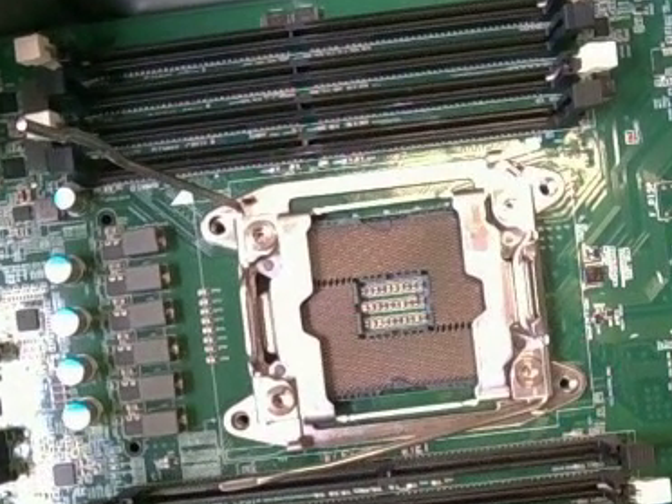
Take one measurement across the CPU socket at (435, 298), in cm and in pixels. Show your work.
Physical size ≈ 8.3 cm
Endpoints: (245, 323), (542, 285)
Size in the image = √((542 − 245)² + (323 − 285)²) = 299 px
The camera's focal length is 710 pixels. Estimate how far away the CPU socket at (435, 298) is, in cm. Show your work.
Distance = focal length × physical size / size in the image = 710 × 8.3 / 299 = 19.7 cm
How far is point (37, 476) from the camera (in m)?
0.21
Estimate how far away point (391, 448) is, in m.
0.20
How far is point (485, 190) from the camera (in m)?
0.20
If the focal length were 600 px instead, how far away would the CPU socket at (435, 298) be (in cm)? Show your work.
Distance = focal length × physical size / size in the image = 600 × 8.3 / 299 = 16.7 cm
